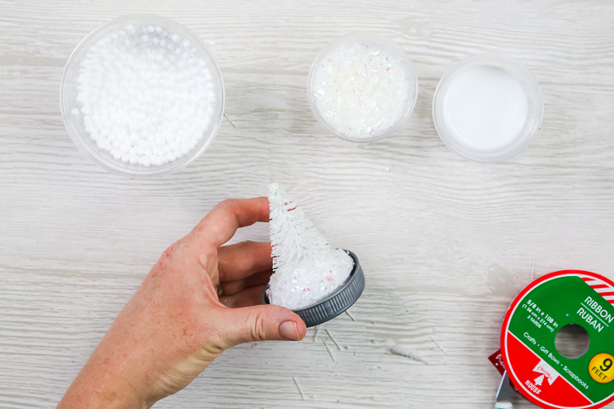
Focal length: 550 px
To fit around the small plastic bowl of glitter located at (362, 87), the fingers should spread 3.1 inches.
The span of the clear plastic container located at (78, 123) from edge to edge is 4.5 inches.
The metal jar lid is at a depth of 13.3 inches.
